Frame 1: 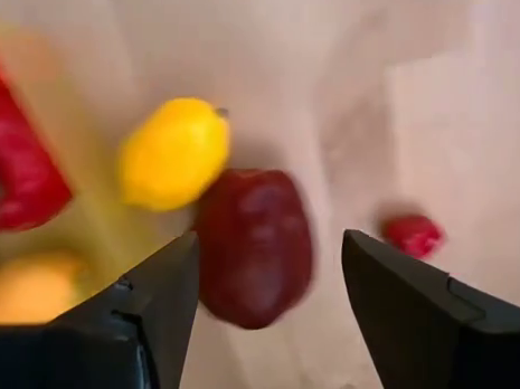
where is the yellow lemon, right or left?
left
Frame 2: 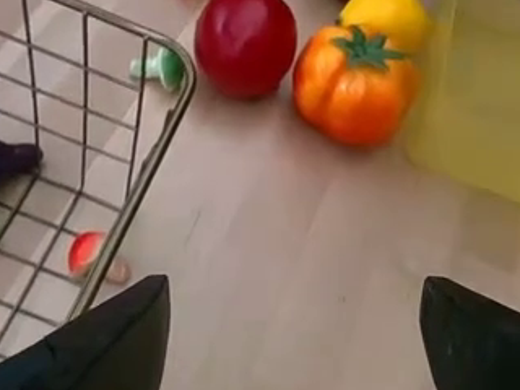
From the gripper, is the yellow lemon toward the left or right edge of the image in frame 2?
right
